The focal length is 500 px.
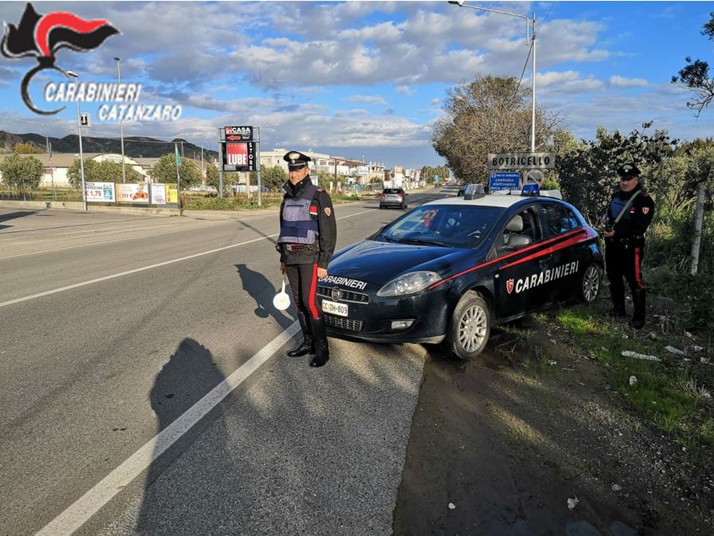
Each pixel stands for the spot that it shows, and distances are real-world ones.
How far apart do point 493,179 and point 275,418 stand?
65.4 feet

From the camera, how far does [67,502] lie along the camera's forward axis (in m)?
2.57

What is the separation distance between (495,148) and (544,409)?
31.6 m

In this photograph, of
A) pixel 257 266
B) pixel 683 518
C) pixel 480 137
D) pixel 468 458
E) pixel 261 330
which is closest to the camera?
pixel 683 518

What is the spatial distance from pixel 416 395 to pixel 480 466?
39.2 inches

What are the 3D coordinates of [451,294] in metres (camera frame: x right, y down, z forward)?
(0.83, 0.23, 4.40)

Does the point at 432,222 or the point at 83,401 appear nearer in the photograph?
the point at 83,401

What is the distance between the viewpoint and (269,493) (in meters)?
2.64

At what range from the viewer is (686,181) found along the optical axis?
13.5 m

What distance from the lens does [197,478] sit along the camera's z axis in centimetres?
275

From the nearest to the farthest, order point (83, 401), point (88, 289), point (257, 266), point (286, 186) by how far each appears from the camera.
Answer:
point (83, 401) → point (286, 186) → point (88, 289) → point (257, 266)

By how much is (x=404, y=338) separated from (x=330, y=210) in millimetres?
1292

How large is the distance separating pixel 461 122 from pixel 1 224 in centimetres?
3016

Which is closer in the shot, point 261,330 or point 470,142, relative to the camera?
point 261,330

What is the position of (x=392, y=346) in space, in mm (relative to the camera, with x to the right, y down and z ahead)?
(361, 781, 5004)

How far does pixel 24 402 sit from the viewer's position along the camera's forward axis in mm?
3711

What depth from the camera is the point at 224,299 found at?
23.1 feet

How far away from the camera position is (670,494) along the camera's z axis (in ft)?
8.78

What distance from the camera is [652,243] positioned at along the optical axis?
392 inches

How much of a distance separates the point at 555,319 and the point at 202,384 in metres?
4.10

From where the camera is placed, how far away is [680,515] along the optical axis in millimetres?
2499

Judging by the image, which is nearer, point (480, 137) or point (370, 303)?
point (370, 303)

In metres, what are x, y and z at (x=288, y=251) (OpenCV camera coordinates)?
(-0.61, -0.15, 4.44)
